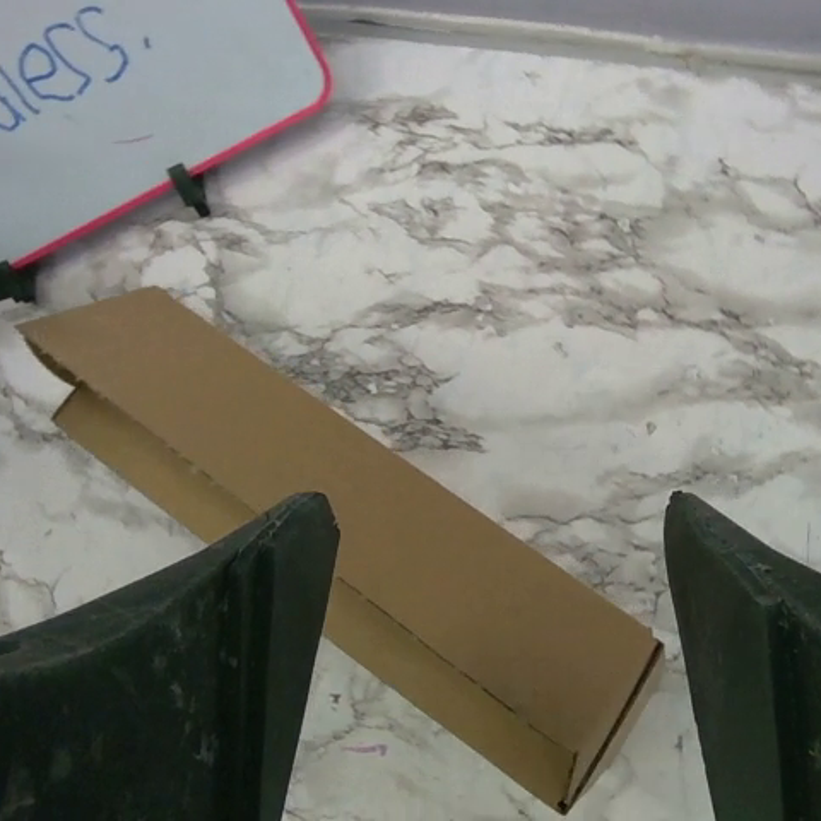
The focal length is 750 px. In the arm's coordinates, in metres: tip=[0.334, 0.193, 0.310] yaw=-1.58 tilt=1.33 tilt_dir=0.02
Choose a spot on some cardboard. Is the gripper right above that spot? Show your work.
Cardboard: pixel (500, 645)
Where the gripper would land: (550, 605)
Offset right in the picture ~ -0.014 m
Offset up in the picture ~ -0.014 m
Picture right, in the arm's axes = (cos(yaw), sin(yaw)) = (cos(-1.58), sin(-1.58)) = (-0.009, -1.000)
Picture up, in the arm's axes = (-sin(yaw), cos(yaw)) = (1.000, -0.009)
Move = offset right * picture right + offset up * picture up = -0.014 * (-0.009, -1.000) + (-0.014) * (1.000, -0.009) = (-0.014, 0.014) m
Target = tip + move = (0.334, 0.193) + (-0.014, 0.014) = (0.320, 0.207) m
Length of the move = sqrt((-0.014)**2 + 0.014**2) = 0.01980 m
Lined up (within 0.02 m)? 0.01980 < 0.02, so yes
